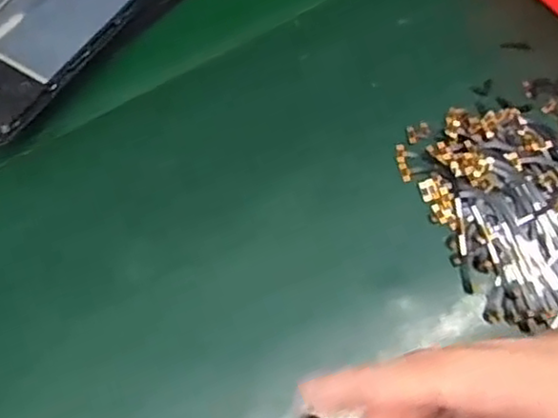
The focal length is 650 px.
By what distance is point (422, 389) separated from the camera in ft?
0.651

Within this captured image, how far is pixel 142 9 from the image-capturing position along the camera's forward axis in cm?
39.0

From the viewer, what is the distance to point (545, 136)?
15.32 inches

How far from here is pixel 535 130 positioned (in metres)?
0.390

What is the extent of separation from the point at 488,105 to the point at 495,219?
79 mm

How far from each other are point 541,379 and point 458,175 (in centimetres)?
19.6

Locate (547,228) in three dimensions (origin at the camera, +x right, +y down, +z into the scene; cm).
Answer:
(14.2, 0.8, 36.2)

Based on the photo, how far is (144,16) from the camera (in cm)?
39.5

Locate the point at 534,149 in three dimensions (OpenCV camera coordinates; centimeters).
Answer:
(14.5, -3.6, 38.3)

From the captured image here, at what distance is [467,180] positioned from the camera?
1.213 feet

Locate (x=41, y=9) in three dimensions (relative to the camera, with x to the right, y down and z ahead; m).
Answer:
(-0.148, -0.125, 0.382)

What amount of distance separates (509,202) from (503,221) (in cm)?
1.3

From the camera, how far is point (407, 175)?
371mm

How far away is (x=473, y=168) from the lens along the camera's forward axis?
37.3 centimetres

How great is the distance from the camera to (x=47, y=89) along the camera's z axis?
352mm
